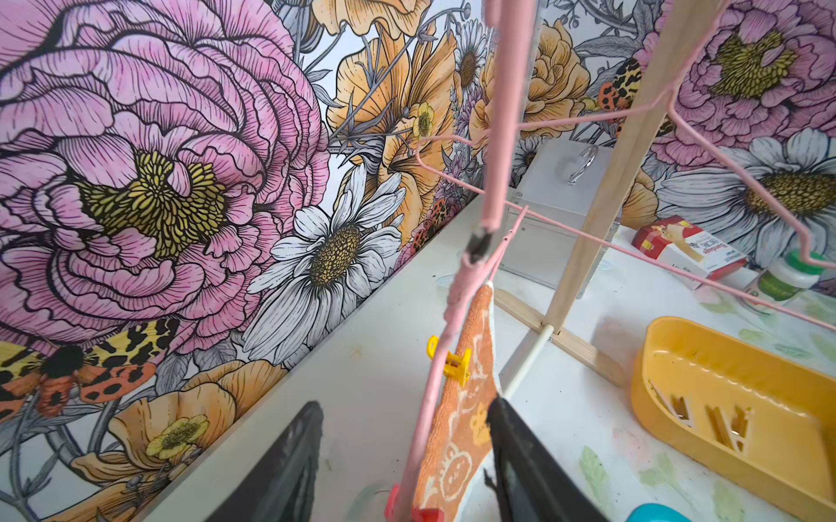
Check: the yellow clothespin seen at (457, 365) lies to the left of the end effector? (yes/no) No.
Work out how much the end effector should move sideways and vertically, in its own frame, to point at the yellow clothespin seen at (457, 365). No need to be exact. Right: 0.03 m and down: 0.06 m.
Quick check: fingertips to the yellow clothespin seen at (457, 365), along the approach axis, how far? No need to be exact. 0.08 m.
